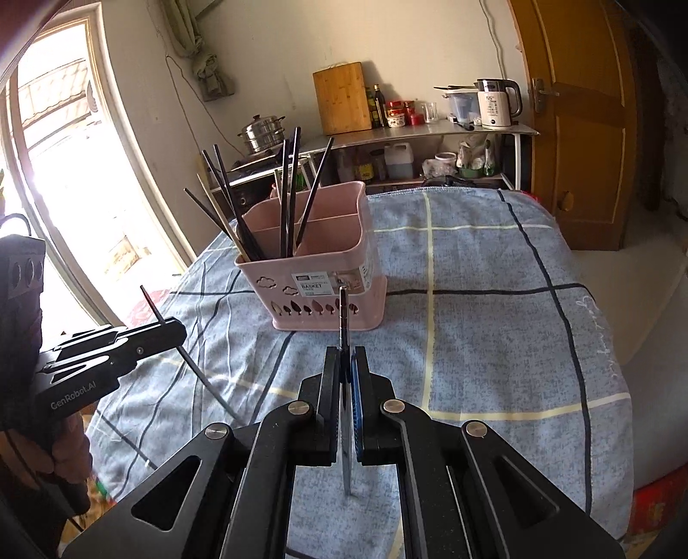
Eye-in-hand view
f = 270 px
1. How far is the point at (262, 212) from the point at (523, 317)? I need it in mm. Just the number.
340
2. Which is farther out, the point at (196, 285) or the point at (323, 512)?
point at (196, 285)
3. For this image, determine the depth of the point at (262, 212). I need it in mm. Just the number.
323
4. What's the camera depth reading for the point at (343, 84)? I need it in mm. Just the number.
1192
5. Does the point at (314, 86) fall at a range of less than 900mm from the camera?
nope
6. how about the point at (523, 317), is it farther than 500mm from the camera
nope
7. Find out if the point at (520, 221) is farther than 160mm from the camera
yep
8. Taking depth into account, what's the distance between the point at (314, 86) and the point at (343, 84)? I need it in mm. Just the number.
203
